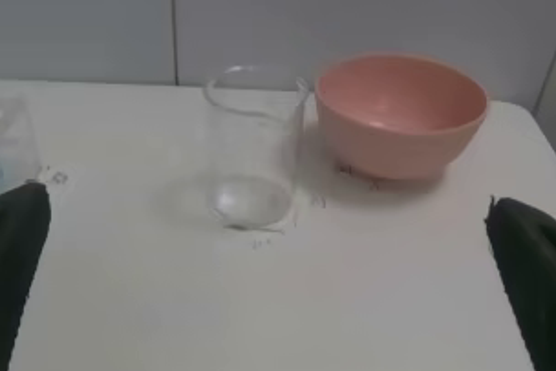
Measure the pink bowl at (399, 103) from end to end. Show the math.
Actual size: about 14.2 cm
Edge pixels: (319, 116), (483, 116)
Size in pixels = 483 - 319 = 164 px
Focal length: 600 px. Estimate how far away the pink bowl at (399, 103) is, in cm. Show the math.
Depth = focal length * actual size / size in pixels = 600 * 14.2 / 164 = 52.0 cm
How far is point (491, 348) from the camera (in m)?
0.393
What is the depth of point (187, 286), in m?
0.436
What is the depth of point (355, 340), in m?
0.398
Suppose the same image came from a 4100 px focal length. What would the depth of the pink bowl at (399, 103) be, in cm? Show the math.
Depth = focal length * actual size / size in pixels = 4100 * 14.2 / 164 = 355.0 cm
